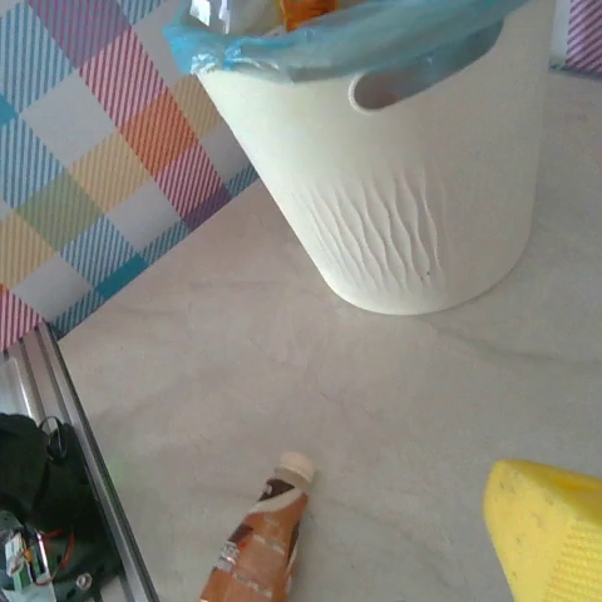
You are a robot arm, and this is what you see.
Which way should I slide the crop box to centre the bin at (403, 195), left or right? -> right
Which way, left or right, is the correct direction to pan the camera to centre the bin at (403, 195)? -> right
